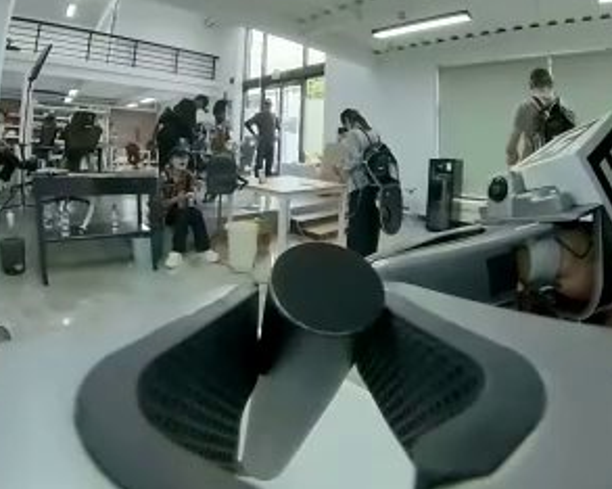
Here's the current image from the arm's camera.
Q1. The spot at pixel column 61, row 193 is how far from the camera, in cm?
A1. 210.5 cm

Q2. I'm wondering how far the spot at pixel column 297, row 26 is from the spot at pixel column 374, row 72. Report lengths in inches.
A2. 76.9 in

